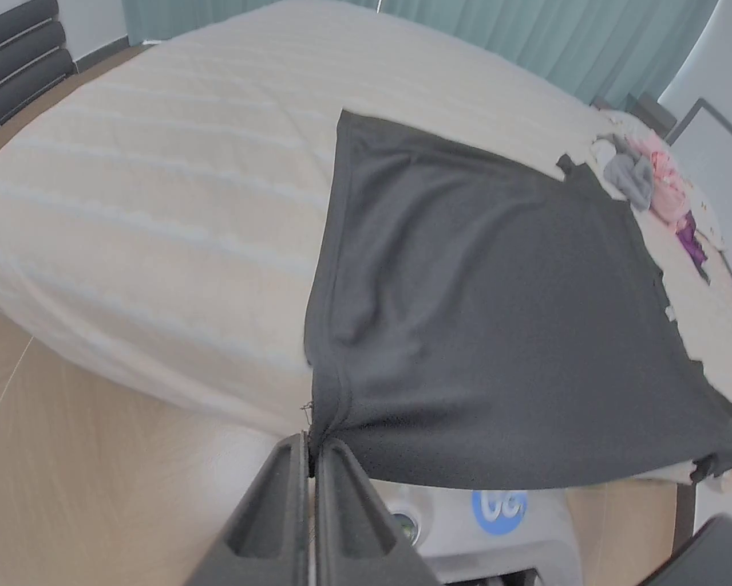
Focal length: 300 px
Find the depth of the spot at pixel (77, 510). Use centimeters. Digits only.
31.3

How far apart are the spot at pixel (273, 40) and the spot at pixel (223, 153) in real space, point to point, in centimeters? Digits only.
45.2

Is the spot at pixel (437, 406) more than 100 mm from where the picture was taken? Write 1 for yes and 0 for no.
1

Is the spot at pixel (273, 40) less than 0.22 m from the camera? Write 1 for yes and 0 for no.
0

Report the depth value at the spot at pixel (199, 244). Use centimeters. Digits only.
21.0

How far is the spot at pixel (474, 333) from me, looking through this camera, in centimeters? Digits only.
22.2

